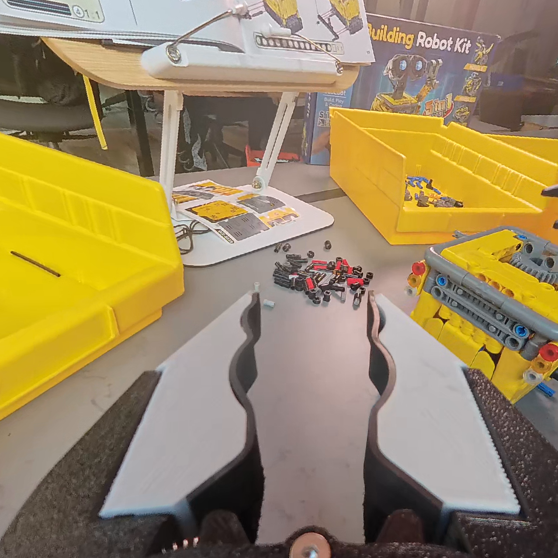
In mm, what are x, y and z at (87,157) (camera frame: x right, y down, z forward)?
(-1292, -797, 2805)

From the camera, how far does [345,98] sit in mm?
648

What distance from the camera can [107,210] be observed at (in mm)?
282

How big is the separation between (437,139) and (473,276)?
0.56 m

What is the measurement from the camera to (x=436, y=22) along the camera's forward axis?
701mm

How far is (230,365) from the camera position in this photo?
95mm

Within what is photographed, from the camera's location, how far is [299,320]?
0.30 meters

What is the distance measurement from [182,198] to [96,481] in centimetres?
45.8

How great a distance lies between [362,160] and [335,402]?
36.6cm

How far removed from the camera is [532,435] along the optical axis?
0.214ft

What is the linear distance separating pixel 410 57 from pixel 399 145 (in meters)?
0.13

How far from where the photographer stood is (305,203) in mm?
520

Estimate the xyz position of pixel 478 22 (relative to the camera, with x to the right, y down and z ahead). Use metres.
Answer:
(2.244, -2.759, 4.106)

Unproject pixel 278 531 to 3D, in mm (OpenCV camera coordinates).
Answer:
(0, 124, 157)

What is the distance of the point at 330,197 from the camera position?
22.19 inches

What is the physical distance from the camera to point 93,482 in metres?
0.07
